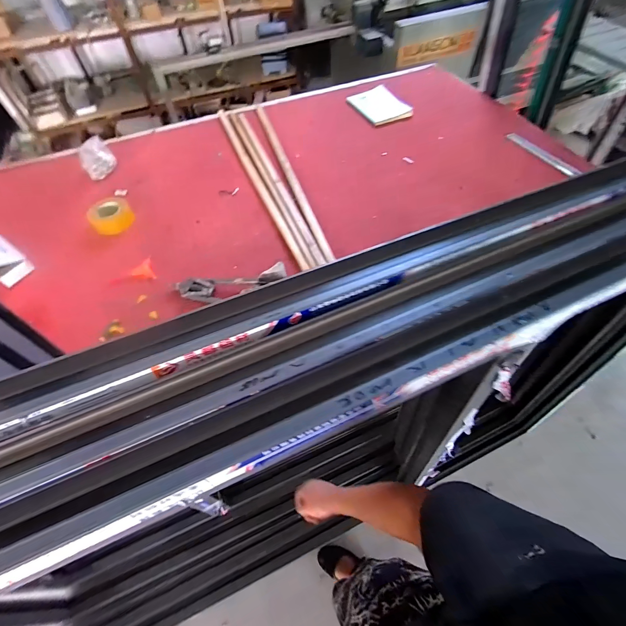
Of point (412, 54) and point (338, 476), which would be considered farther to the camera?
point (412, 54)

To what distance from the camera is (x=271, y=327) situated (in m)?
0.44

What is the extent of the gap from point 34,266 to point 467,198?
1.34 m

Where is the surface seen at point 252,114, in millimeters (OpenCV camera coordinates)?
(-274, -906, 1497)

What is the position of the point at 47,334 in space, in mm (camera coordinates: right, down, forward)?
(-711, 57, 879)

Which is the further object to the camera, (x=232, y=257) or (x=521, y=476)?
(x=521, y=476)

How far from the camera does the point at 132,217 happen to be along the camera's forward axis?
1.11 meters

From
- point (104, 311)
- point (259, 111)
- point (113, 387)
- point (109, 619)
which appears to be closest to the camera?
point (113, 387)

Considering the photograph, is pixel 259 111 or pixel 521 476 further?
pixel 259 111

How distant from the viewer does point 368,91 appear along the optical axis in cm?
152.3

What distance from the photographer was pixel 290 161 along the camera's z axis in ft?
4.38

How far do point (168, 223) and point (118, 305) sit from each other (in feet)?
1.09

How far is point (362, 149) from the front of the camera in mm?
1360

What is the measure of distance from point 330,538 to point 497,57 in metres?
2.06

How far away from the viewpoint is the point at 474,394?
60.2cm

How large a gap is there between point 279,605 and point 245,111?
6.836 feet

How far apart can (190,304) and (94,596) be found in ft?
3.75

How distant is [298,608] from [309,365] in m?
1.35

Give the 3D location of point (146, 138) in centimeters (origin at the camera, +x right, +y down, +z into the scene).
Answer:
(-69.3, -72.4, 136.2)

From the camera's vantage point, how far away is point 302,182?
52.08 inches

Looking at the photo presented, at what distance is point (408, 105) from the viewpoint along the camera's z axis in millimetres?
1450

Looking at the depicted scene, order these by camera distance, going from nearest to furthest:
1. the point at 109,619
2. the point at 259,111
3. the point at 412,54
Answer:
the point at 109,619
the point at 259,111
the point at 412,54

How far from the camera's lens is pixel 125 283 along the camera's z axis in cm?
98.3
